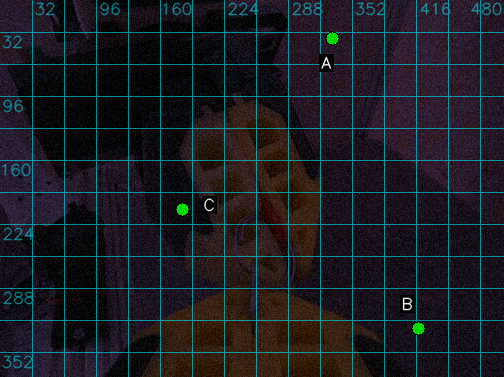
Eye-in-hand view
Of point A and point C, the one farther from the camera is point A.
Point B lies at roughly 44.7 cm from the camera.
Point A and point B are 64.5 cm apart.
